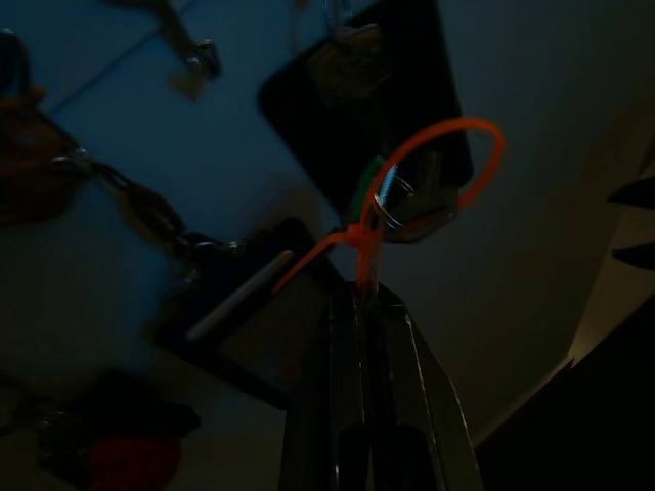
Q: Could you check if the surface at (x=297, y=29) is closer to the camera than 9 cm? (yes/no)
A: No
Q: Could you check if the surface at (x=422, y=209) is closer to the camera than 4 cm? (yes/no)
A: No
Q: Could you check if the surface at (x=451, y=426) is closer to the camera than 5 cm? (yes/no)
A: No
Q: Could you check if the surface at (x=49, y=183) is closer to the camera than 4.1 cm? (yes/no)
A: No
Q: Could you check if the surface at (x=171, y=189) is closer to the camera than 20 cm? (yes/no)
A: Yes
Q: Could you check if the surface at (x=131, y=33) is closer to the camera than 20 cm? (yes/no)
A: Yes
